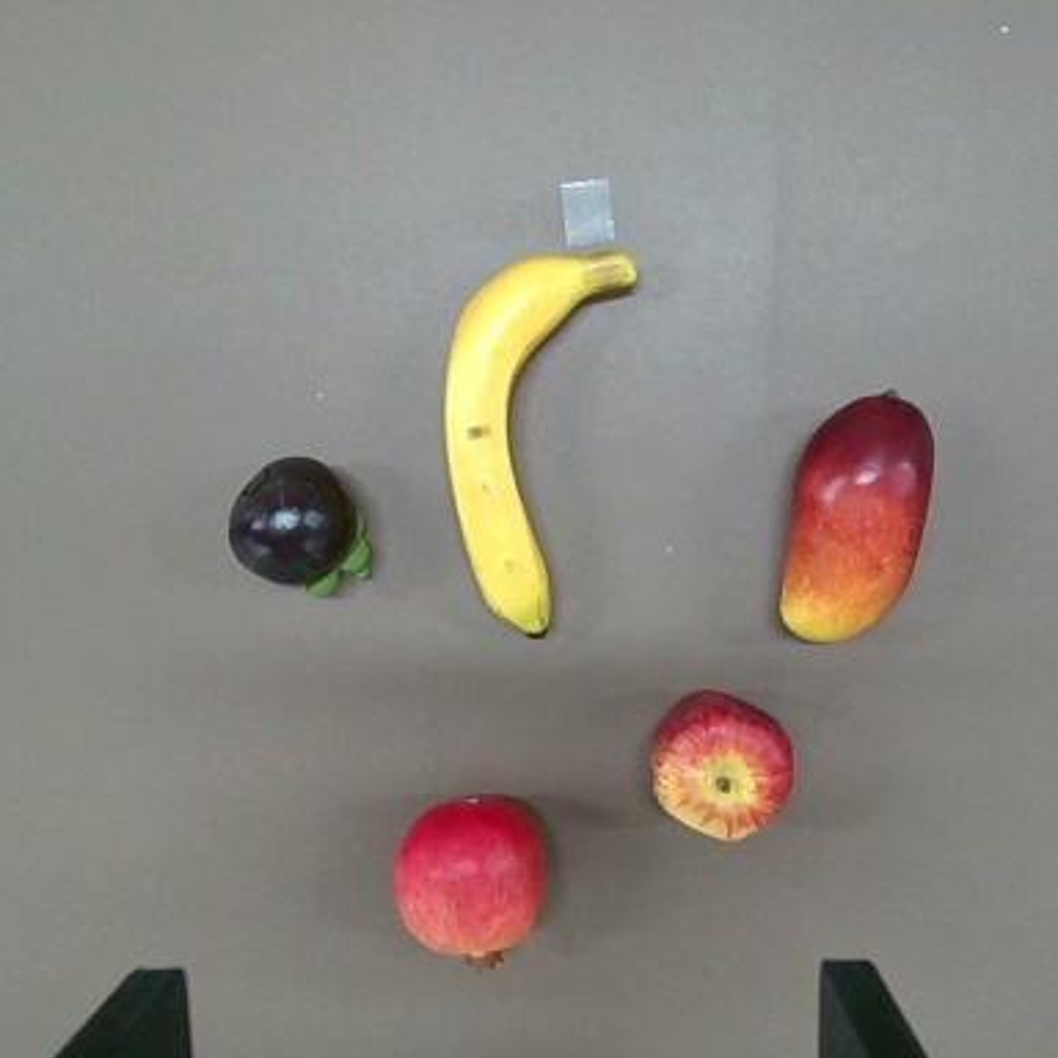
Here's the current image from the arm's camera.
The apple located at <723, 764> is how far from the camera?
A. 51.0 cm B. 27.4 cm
A. 51.0 cm
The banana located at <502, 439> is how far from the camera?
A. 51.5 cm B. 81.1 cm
A. 51.5 cm
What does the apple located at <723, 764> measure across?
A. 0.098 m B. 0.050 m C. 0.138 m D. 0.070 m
D. 0.070 m
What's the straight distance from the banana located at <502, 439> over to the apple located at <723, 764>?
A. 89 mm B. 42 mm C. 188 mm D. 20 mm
C. 188 mm
